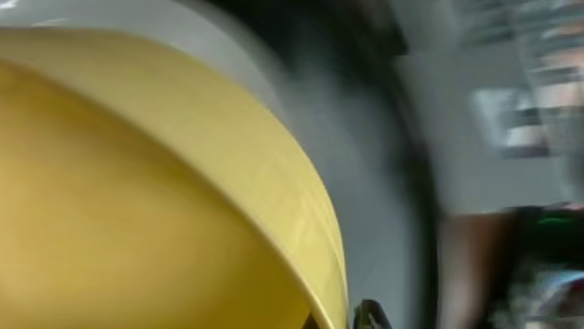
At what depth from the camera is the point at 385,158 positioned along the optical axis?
359 mm

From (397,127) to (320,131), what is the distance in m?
0.079

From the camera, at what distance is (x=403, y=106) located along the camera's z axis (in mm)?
365

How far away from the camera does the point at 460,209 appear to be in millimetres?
425

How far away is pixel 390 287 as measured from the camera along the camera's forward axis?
36.6 cm

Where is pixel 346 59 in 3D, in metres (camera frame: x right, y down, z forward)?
(0.034, -0.065, 0.325)

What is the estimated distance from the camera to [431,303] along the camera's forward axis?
0.394 m

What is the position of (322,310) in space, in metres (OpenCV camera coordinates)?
(0.005, 0.021, 0.077)

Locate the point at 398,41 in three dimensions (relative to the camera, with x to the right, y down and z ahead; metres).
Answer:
(0.073, -0.084, 0.354)

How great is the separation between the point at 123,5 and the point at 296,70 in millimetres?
103

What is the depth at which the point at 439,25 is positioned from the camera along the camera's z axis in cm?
32.9

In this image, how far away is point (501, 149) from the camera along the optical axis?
1.208 ft

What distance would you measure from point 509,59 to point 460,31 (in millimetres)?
36

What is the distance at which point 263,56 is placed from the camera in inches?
10.94

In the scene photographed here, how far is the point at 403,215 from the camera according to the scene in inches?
14.89
